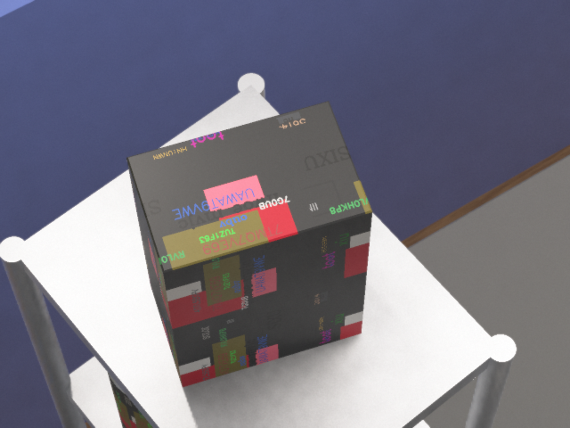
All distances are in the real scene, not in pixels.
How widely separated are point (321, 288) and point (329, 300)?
1.9cm

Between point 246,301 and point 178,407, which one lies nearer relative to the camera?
point 246,301

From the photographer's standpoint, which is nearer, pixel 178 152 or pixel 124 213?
pixel 178 152

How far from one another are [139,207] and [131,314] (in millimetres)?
128

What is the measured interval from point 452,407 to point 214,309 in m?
0.571

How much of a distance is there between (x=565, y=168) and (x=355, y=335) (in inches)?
23.39

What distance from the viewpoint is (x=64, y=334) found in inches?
74.54

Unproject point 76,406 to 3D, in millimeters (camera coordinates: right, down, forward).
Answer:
(-145, 134, 1127)

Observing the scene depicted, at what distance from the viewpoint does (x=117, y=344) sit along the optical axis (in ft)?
2.994

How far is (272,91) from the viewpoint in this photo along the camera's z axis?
5.600 feet

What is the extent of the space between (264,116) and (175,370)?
0.564 ft

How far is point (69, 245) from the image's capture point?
942 millimetres

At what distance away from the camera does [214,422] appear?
35.08 inches

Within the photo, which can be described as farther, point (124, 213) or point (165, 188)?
point (124, 213)

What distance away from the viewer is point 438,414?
1351mm

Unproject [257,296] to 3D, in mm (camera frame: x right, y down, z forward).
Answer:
(-14, 42, 826)

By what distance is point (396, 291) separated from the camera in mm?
927

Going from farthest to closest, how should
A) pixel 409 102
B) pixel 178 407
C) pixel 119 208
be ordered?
pixel 409 102, pixel 119 208, pixel 178 407

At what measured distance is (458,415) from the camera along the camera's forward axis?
4.431 ft

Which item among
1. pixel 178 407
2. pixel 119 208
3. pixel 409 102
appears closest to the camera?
pixel 178 407

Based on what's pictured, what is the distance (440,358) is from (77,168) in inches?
30.27

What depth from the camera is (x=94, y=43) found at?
4.760 feet

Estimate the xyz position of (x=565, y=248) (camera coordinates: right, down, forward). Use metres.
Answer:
(0.247, 0.030, 1.422)
